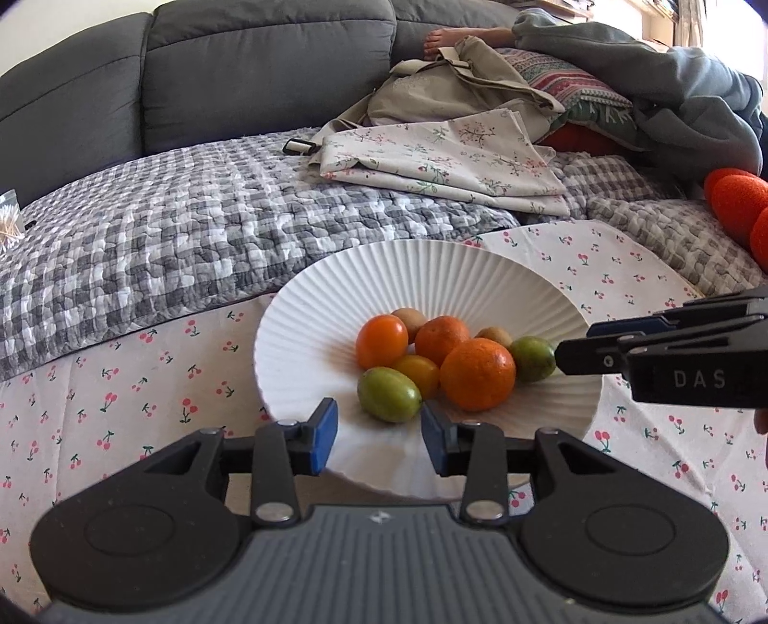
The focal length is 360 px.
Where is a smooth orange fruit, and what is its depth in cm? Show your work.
Pixel: (382, 341)
Endpoints: (355, 344), (408, 337)
Size in the image = √((408 − 355)² + (344 − 337)²) = 53 px
Physical size ≈ 3.3 cm
Distance = focal length × physical size / size in the image = 360 × 3.3 / 53 = 22.4 cm
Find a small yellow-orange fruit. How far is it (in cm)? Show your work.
Pixel: (420, 375)
Endpoints: (404, 356), (437, 390)
Size in the image = √((437 − 404)² + (390 − 356)²) = 47 px
Physical size ≈ 2.7 cm
Distance = focal length × physical size / size in the image = 360 × 2.7 / 47 = 20.7 cm
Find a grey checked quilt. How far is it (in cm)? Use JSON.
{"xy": [168, 240], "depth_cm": 27.6}
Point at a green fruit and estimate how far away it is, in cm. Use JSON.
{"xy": [389, 395], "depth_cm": 17.9}
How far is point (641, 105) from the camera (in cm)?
44.9
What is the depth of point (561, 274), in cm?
32.2
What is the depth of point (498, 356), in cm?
18.3
